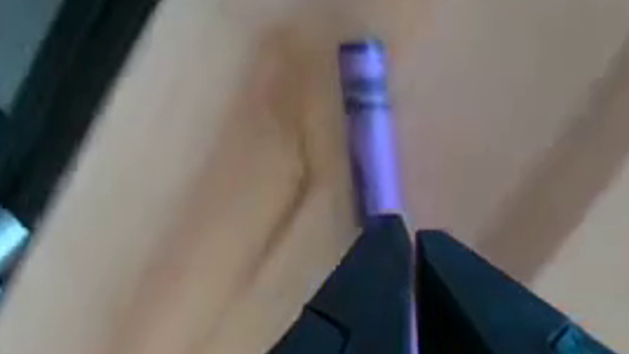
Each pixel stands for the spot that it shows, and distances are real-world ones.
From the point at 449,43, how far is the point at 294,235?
0.164ft

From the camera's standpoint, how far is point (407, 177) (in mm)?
146

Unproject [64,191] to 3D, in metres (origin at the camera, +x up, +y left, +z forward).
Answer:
(-0.003, 0.057, 0.179)

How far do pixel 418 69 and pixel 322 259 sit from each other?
0.141ft

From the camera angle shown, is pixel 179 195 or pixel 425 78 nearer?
pixel 425 78

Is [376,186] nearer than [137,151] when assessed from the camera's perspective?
Yes

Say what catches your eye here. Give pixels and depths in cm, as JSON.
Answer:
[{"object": "purple crayon", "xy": [369, 137], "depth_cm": 14.2}]

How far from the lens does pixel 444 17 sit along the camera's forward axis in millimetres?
139

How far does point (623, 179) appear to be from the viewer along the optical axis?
13.1cm

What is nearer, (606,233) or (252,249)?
(606,233)

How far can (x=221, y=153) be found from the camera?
0.161m

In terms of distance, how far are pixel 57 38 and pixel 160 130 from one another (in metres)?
0.033

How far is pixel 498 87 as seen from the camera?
0.137 meters

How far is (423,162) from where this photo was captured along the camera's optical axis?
145 mm

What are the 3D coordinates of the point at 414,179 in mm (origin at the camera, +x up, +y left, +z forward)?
(0, -19, 146)

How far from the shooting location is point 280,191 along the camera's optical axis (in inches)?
6.19

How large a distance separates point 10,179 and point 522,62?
12.1 cm

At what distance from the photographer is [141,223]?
0.172 metres
